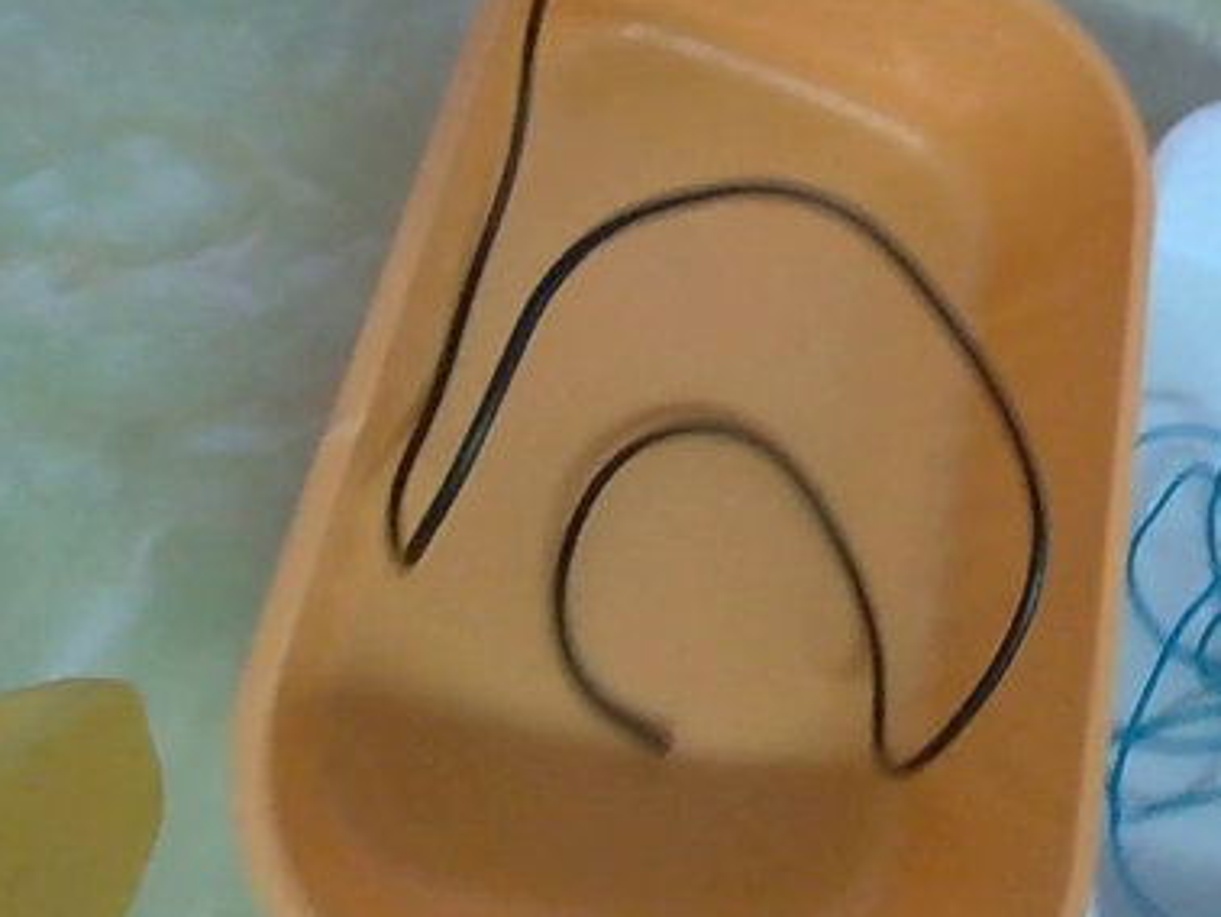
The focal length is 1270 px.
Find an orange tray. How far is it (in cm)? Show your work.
Location: (476, 795)
Opposite edges: (326, 427), (1127, 499)
Span in the image = sqrt((1127 - 326)**2 + (499 - 427)**2) = 804 px
Physical span ~ 16.6 cm
Distance from the camera = focal length * physical span / span in the image = 1270 * 16.6 / 804 = 26.2 cm
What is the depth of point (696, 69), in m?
0.340
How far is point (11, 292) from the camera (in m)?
0.265
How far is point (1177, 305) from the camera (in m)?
0.386
